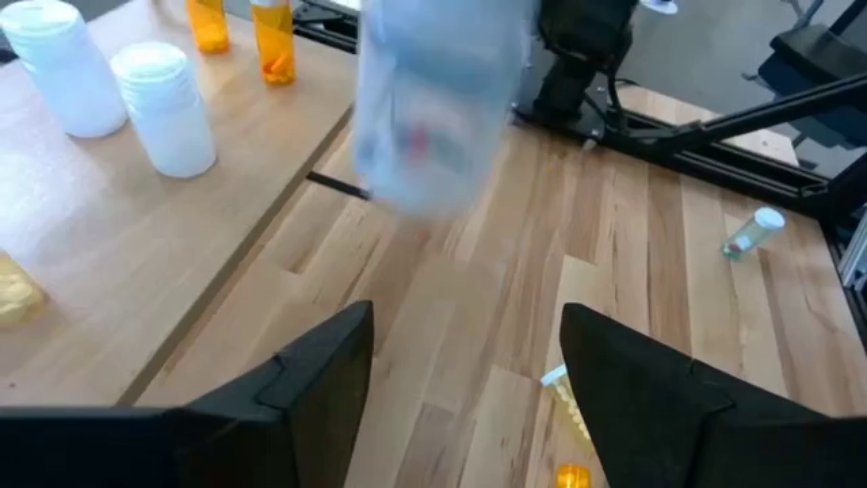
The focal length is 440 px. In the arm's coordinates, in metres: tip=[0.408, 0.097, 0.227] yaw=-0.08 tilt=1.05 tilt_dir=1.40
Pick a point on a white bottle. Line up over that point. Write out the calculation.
White bottle: pixel (52, 45)
Where the gripper would land: below the image
Offset right in the image ≈ -0.191 m
Offset up in the image ≈ 0.151 m
Image right, in the arm's axes = (cos(yaw), sin(yaw)) = (cos(-0.08), sin(-0.08)) = (0.997, -0.080)
Image up, in the arm's axes = (-sin(yaw), cos(yaw)) = (0.080, 0.997)
Move = offset right × image right + offset up × image up = -0.191 × (0.997, -0.080) + 0.151 × (0.080, 0.997) = (-0.178, 0.166) m
New position = tip + move = (0.408, 0.097) + (-0.178, 0.166) = (0.230, 0.263) m
Length of the move = √((-0.178)² + 0.166²) = 0.243 m
Already lined up (within 0.02 m)? 0.243 ≥ 0.02, so no
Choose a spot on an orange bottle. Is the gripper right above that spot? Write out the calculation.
Orange bottle: pixel (209, 41)
Where the gripper would land: below the image
Offset right in the image ≈ -0.161 m
Offset up in the image ≈ 0.251 m
Image right, in the arm's axes = (cos(yaw), sin(yaw)) = (cos(-0.08), sin(-0.08)) = (0.997, -0.080)
Image up, in the arm's axes = (-sin(yaw), cos(yaw)) = (0.080, 0.997)
Move = offset right × image right + offset up × image up = -0.161 × (0.997, -0.080) + 0.251 × (0.080, 0.997) = (-0.140, 0.263) m
New position = tip + move = (0.408, 0.097) + (-0.140, 0.263) = (0.268, 0.360) m
Length of the move = √((-0.140)² + 0.263²) = 0.298 m
Lined up (within 0.02 m)? 0.298 ≥ 0.02, so no
